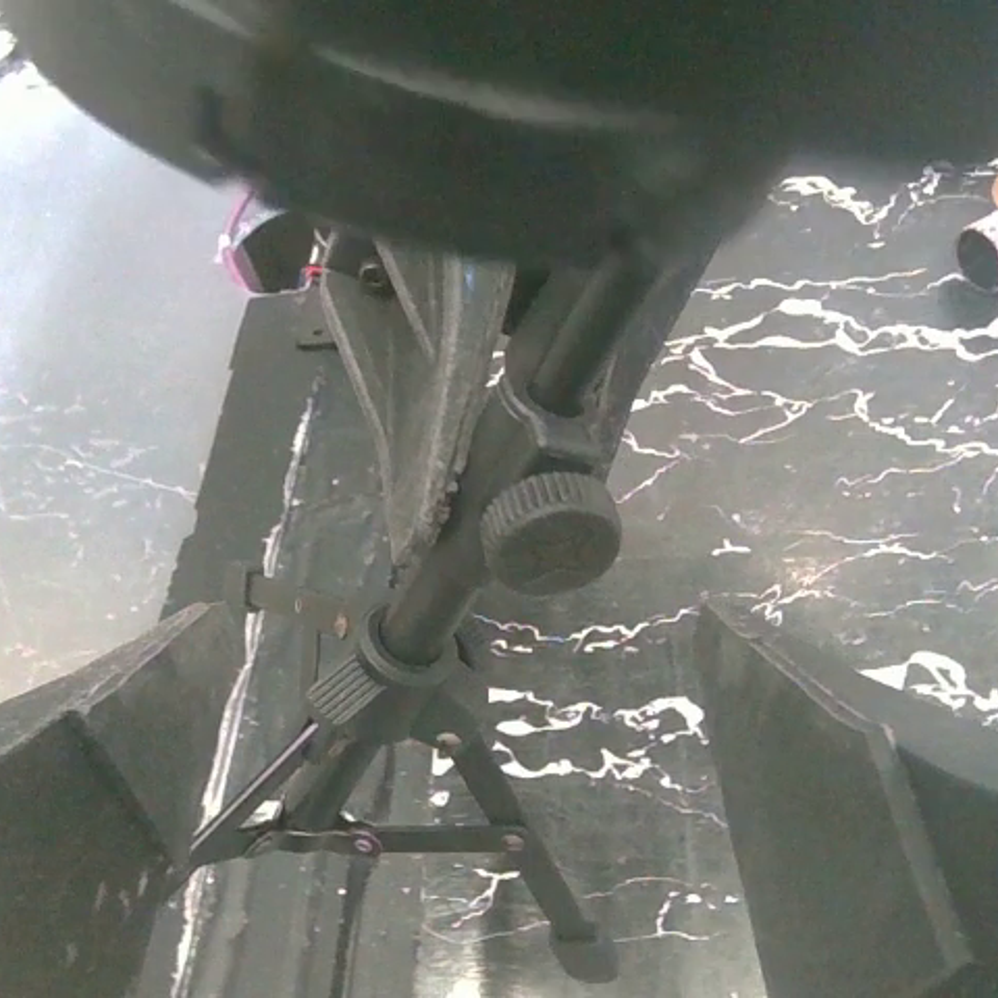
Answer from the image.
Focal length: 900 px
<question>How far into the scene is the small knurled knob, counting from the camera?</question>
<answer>5.5 in.</answer>
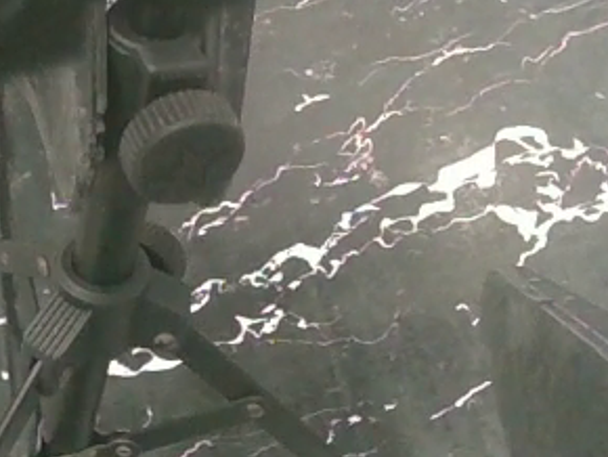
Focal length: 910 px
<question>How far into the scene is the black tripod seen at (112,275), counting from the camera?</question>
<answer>8.3 in.</answer>
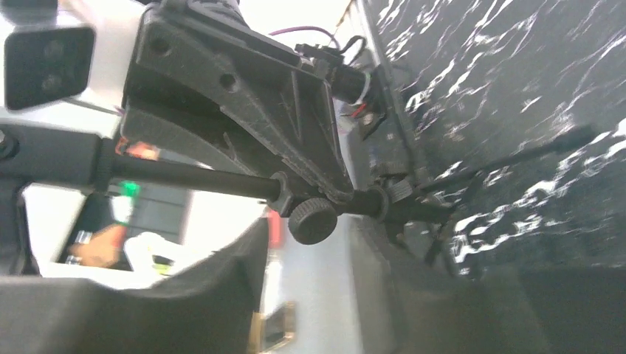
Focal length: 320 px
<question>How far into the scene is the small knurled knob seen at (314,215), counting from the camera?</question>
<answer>5.6 in.</answer>
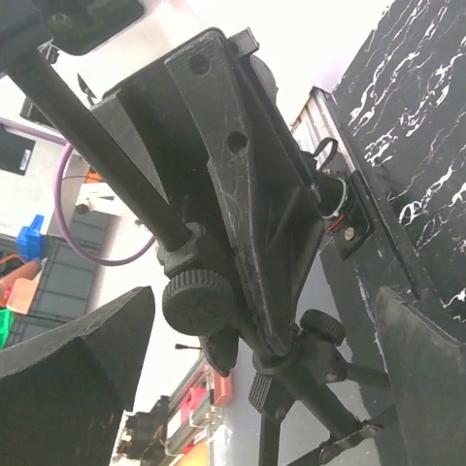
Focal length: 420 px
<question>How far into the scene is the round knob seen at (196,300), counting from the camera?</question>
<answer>5.1 in.</answer>
